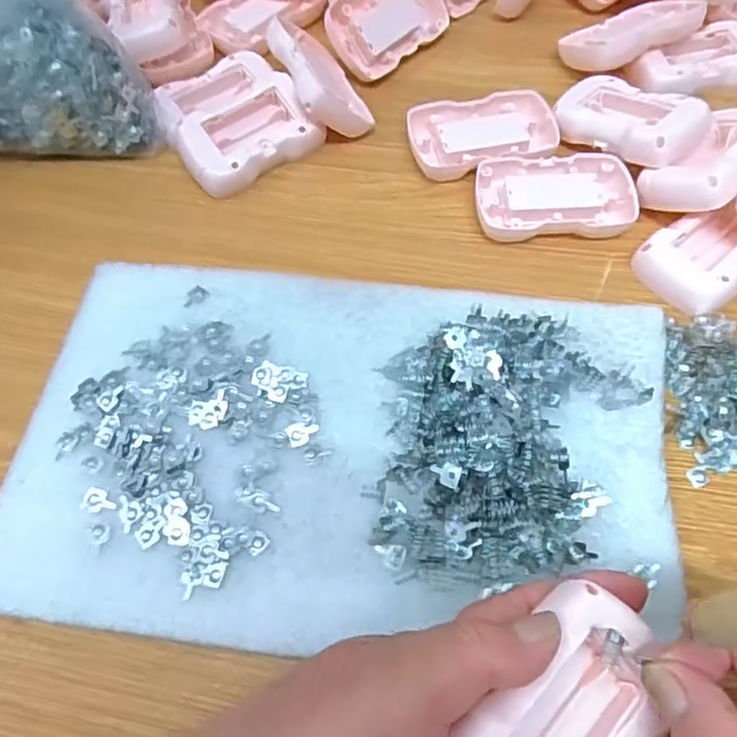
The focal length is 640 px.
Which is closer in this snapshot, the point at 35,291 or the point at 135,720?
the point at 135,720

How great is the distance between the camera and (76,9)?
0.39 metres

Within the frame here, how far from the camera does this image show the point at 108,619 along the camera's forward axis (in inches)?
10.72

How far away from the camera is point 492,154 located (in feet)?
1.28

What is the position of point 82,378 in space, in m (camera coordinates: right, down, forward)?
(-0.144, 0.005, 0.325)

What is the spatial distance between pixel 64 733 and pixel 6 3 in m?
0.41

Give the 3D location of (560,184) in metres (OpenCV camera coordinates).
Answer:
(0.112, -0.107, 0.375)

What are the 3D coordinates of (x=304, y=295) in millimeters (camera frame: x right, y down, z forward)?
(-35, -40, 349)

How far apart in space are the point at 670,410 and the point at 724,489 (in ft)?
0.14

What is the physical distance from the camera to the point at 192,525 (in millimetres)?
288

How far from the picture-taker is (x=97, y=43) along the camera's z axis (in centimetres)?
37.3

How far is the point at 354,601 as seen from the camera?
0.27 m

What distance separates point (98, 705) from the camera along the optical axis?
267 millimetres

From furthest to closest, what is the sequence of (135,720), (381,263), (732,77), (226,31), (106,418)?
(226,31) > (732,77) > (381,263) > (106,418) > (135,720)

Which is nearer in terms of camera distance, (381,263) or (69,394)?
(69,394)

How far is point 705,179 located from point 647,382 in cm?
12.1

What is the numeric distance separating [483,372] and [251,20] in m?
0.33

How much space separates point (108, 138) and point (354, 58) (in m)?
0.17

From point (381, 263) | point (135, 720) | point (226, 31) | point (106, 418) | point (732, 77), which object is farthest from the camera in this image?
point (226, 31)

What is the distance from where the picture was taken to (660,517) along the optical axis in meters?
0.29

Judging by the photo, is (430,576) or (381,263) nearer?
(430,576)

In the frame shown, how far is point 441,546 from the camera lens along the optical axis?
10.76 inches

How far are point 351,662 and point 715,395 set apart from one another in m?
0.23
